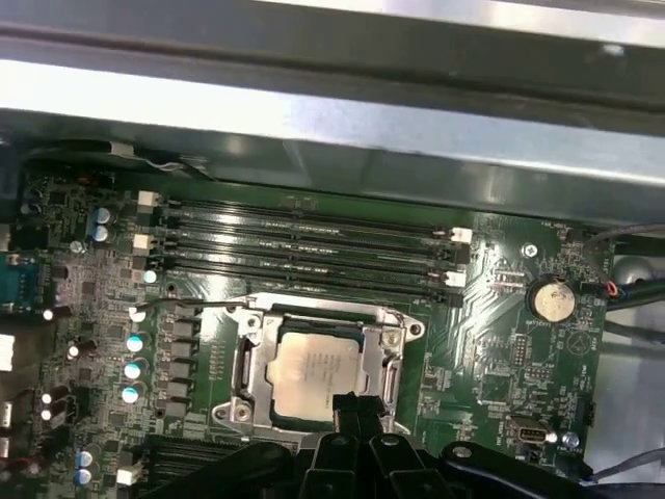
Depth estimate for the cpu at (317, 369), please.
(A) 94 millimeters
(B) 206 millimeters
B
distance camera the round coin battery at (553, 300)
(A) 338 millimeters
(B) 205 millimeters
B
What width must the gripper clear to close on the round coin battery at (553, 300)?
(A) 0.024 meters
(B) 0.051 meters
A
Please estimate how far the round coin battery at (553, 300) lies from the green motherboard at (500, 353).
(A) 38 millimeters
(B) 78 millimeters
A
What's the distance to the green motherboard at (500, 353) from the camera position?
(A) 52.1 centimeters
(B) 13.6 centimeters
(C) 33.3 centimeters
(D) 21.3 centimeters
D
